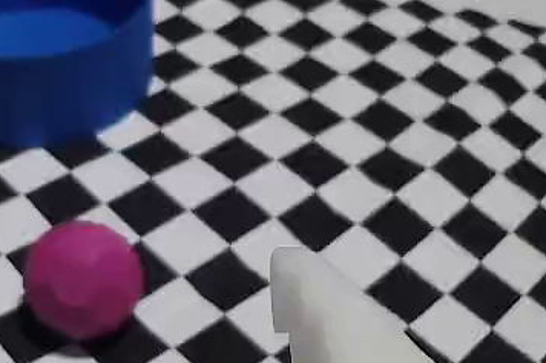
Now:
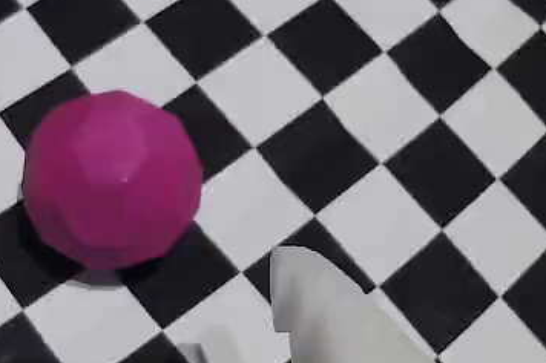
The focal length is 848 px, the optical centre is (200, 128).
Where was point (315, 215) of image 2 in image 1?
[224, 313]
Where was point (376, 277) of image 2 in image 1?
[270, 350]
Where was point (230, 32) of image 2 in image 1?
[165, 209]
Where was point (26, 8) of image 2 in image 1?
[24, 194]
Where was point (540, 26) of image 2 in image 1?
[394, 194]
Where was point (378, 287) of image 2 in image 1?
[271, 354]
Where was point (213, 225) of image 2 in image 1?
[151, 321]
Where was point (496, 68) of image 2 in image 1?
[358, 223]
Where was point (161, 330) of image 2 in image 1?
out of view
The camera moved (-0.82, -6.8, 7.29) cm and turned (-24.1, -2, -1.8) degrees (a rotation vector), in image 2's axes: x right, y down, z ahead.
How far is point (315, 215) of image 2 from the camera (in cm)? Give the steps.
Same point in image 1: (224, 313)
Lens distortion: small
Without the rotation = (224, 313) rotated by (24.1, 2, 1.8) degrees = (254, -48)
Disparity in y = -48 - 215 = -263 px
Pixels from centre = -48 - 128 = -176 px
Depth = (focal length * move down - pixels from centre * move ahead) / disparity = (848 * (-6.8) - (-176) * 7.29) / (-263) = (-5766.4 - (-1283.04)) / (-263) = -4483.36 / (-263) = 17.0 cm
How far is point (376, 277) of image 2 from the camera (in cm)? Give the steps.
Same point in image 1: (270, 350)
Lens distortion: too large to triangulate
Depth by eye: about 17.0 cm
